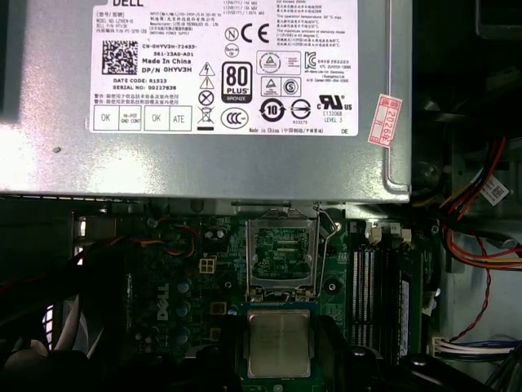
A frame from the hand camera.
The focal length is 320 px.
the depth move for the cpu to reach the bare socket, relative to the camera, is farther
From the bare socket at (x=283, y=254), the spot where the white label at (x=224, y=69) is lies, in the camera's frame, 2.7 cm to the left, 7.8 cm up and 14.2 cm back.
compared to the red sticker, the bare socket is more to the left in this shot.
